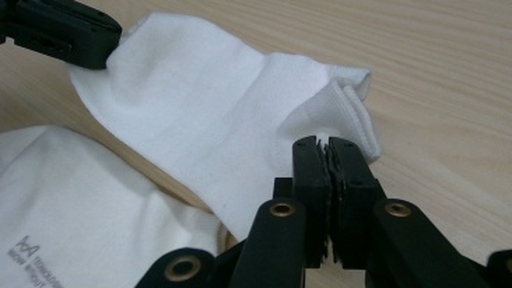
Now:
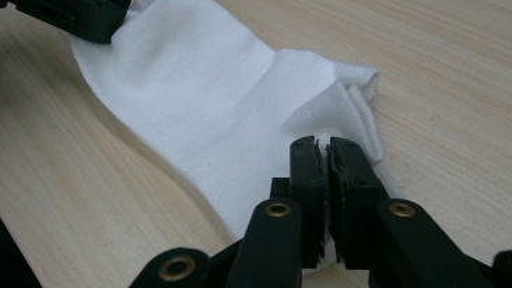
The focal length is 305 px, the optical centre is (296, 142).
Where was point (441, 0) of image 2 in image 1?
hidden
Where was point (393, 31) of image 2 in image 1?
hidden
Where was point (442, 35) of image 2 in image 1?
hidden
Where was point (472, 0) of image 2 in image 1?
hidden
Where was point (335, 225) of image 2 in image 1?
on the gripper
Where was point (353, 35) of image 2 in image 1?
hidden
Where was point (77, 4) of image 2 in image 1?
moved
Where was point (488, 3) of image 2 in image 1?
hidden
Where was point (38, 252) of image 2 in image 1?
out of view
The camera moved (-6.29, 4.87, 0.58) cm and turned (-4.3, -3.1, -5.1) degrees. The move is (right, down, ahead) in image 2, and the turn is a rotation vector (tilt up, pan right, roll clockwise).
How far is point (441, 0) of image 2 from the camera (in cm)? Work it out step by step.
Same point in image 1: hidden, so can't triangulate
Depth by eye ~ 18.2 cm
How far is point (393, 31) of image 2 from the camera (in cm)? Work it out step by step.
Same point in image 1: hidden, so can't triangulate
Depth by eye ~ 17.2 cm
